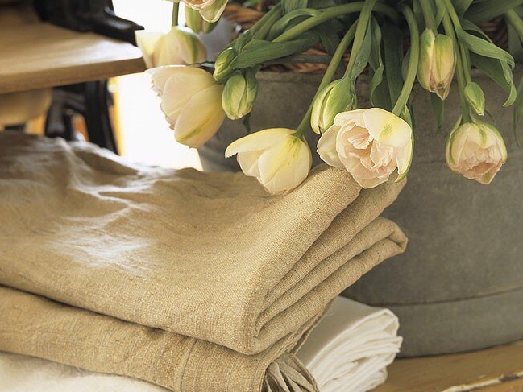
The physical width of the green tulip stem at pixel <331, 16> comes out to 9 mm.
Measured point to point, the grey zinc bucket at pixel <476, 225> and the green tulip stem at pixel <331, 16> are 213 mm apart.
